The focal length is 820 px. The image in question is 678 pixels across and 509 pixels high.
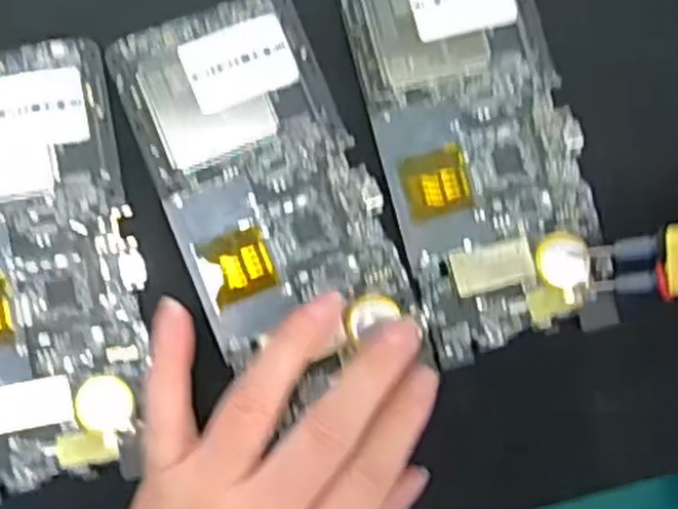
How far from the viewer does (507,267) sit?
30.6 centimetres

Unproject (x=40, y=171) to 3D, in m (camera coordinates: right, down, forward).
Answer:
(-0.107, -0.030, 0.287)

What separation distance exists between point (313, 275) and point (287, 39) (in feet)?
0.291

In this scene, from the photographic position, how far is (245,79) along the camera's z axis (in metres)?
0.299

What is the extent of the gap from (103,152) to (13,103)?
0.036 m

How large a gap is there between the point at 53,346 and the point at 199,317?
5.2 cm

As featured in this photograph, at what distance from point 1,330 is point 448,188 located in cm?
16.9

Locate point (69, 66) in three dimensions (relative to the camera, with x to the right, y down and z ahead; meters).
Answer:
(-0.098, -0.068, 0.290)

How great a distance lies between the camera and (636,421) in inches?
12.76

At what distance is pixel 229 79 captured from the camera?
0.978ft

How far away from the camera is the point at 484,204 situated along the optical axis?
1.008ft

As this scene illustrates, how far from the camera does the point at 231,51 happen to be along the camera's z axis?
29.9 cm

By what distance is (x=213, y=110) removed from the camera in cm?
29.7

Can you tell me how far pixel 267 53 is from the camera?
0.302 meters

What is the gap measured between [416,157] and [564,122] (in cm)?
5.8

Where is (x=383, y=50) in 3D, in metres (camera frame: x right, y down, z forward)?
(0.016, -0.077, 0.309)

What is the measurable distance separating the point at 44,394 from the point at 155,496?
0.181ft

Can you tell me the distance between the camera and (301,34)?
1.000 ft
